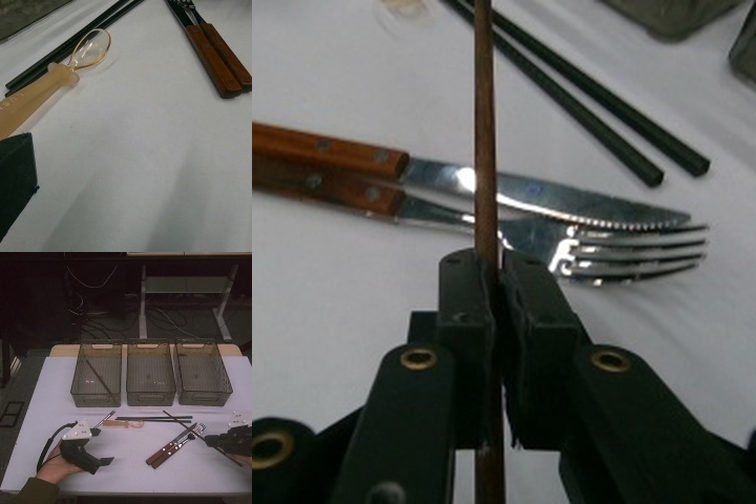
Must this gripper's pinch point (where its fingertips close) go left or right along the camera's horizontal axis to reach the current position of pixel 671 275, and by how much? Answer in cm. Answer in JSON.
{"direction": "right", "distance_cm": 6.1}

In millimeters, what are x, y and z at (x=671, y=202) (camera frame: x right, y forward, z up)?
(60, 175, 18)

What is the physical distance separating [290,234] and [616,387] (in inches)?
5.87

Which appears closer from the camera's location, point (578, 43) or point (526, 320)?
point (526, 320)

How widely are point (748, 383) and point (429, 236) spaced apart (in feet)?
0.366

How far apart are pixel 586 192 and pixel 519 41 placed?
0.309 ft

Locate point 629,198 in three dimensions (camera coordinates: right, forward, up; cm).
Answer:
(4.5, 17.6, 2.0)

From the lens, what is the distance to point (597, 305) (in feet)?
0.509

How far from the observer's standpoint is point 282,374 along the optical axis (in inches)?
5.71

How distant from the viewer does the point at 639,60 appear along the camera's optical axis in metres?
0.211

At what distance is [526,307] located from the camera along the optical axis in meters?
0.078

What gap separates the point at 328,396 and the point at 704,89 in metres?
0.189

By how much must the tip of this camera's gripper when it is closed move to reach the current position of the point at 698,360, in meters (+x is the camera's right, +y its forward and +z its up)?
(0.064, 0.034, -0.026)

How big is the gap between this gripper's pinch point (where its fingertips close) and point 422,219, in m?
0.063

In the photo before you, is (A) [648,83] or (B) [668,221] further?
(A) [648,83]

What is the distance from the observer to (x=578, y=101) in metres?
0.196

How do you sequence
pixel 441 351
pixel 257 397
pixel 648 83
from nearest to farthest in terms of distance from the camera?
pixel 441 351
pixel 257 397
pixel 648 83

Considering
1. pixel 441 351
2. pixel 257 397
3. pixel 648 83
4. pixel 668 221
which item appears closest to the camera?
pixel 441 351

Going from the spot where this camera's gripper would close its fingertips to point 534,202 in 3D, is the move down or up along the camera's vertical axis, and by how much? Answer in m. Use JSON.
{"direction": "up", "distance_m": 0.025}

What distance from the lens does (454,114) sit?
20.1 centimetres

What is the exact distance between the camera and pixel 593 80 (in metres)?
0.202

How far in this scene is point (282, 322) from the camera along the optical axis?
154 mm

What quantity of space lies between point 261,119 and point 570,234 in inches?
6.14

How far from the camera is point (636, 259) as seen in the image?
160mm

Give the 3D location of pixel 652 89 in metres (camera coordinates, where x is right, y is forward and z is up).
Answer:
(0.062, 0.202, 0.069)

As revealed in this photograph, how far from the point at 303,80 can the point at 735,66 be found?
195mm

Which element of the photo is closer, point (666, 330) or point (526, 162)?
point (666, 330)
